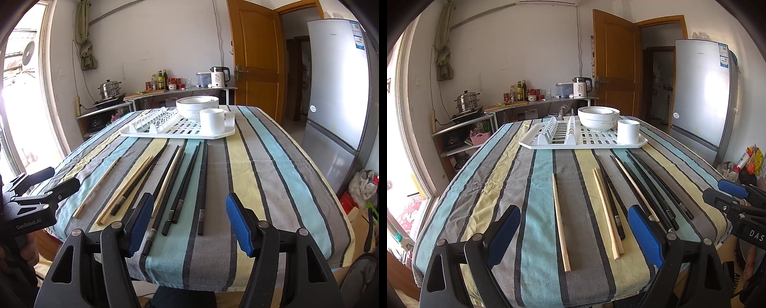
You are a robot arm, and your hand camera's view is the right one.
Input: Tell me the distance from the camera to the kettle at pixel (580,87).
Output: Approx. 137.8 cm
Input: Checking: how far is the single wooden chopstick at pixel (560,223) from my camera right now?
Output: Approx. 19.1 cm
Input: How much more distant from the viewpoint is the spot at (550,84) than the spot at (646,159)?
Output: Approx. 127.6 cm
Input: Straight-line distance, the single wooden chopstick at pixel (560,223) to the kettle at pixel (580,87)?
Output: Approx. 149.3 cm
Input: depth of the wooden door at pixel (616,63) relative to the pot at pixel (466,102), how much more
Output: Approx. 36.5 cm
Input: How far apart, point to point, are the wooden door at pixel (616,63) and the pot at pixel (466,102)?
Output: Approx. 176.5 cm
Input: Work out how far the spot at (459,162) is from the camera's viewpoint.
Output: Approx. 126.6 cm
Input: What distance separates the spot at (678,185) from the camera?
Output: Approx. 25.4 cm
